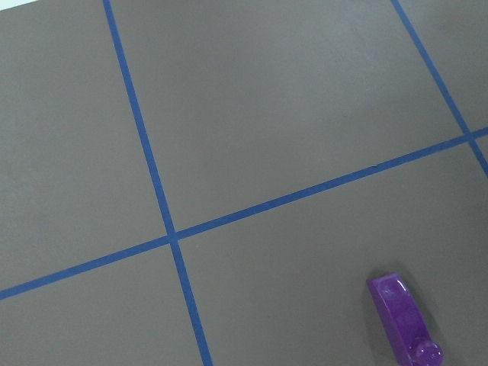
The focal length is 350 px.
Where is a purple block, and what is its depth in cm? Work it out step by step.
Location: (414, 347)
Edge pixels: (385, 330), (421, 315)
Apparent size = √((421 - 385)² + (330 - 315)²) = 39 px
Real size ≈ 4.3 cm
Depth = focal length · real size / apparent size = 350 · 4.3 / 39 = 38.6 cm
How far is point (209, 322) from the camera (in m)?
0.401
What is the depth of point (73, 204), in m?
0.436
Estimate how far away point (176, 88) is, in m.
0.480
